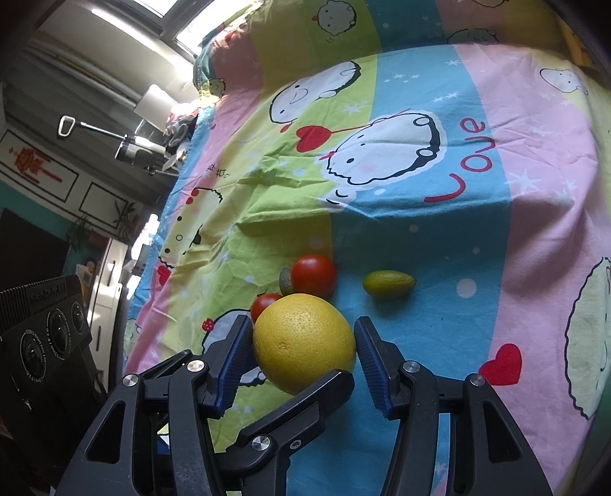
Prompt: depth from camera for the small yellow-green oblong fruit located at [388, 284]
Measure in inches. No need to be exact.
Response: Approx. 5 in.

